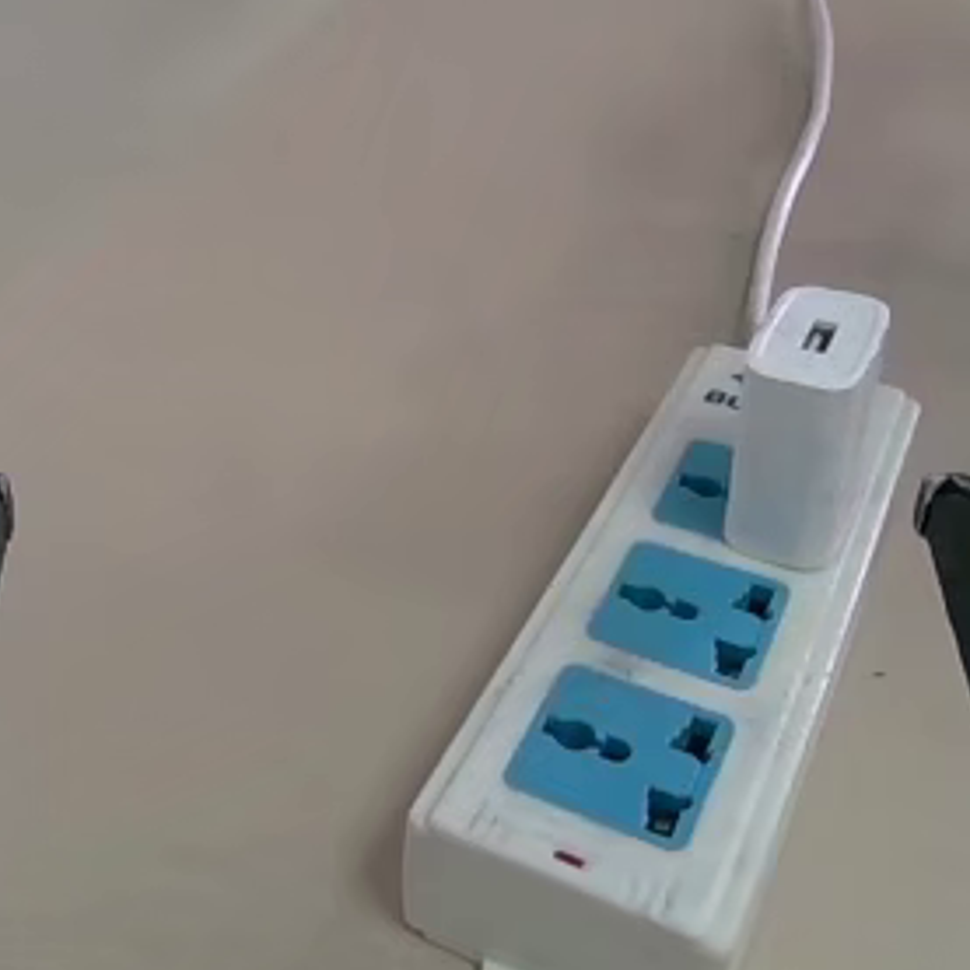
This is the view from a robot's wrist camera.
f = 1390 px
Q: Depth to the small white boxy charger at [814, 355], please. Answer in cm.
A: 27 cm
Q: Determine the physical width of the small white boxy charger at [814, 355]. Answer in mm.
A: 24 mm
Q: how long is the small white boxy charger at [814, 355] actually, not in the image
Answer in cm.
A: 6 cm
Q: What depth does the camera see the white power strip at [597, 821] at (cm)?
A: 24 cm
